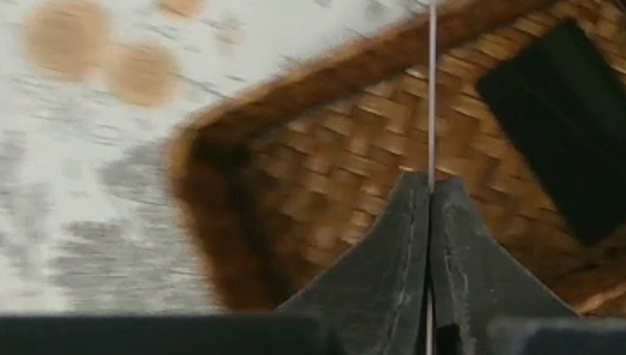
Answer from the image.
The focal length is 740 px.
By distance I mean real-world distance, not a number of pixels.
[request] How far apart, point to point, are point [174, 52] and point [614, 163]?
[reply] Around 0.200 m.
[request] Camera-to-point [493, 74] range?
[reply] Around 0.311 m.
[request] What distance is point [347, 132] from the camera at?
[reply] Around 0.323 m.
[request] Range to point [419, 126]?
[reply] Around 0.317 m.
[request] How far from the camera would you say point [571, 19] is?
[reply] Around 0.304 m.
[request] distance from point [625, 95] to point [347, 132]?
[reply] Around 0.121 m.
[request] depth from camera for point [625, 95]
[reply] Around 0.300 m.
